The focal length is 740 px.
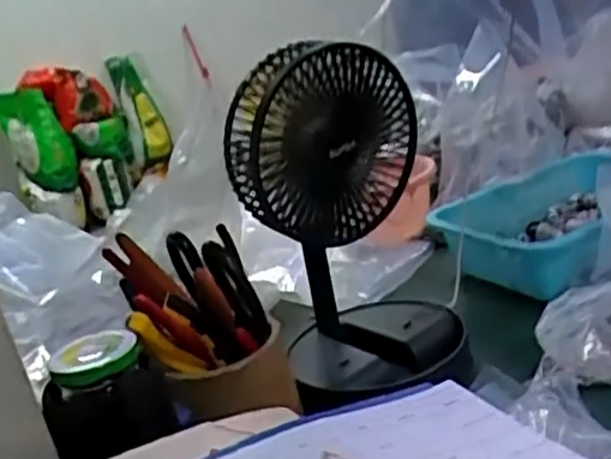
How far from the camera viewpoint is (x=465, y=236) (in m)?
0.702

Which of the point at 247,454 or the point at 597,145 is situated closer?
the point at 247,454

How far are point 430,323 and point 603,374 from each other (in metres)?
0.157

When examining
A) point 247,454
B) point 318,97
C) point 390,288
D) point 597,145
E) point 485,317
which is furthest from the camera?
point 597,145

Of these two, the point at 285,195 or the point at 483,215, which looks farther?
the point at 483,215

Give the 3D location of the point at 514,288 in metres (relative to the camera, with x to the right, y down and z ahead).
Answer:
(0.206, 0.059, 0.719)

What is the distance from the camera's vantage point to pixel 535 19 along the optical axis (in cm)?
80.8

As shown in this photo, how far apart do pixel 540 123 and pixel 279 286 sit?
34.1 cm

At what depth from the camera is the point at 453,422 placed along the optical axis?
41.9 cm

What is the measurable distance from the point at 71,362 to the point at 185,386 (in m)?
0.130

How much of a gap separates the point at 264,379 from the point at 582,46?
50.6 cm

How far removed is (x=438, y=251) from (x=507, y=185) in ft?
0.339

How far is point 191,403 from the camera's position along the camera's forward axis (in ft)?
1.762

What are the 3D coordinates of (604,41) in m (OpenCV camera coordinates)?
(0.319, -0.201, 0.775)

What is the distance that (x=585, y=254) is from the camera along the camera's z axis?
2.133ft

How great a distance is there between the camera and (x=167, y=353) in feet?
1.803

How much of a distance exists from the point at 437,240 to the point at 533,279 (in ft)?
0.501

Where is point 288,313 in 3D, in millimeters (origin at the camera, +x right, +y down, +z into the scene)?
(-18, 92, 821)

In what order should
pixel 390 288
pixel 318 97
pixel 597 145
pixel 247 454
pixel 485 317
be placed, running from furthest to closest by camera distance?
pixel 597 145 > pixel 390 288 > pixel 485 317 > pixel 318 97 > pixel 247 454

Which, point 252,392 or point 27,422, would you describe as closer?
point 27,422

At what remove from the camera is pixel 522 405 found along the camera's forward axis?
47.4 centimetres

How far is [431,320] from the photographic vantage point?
25.90 inches

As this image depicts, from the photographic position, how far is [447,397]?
44.7 cm
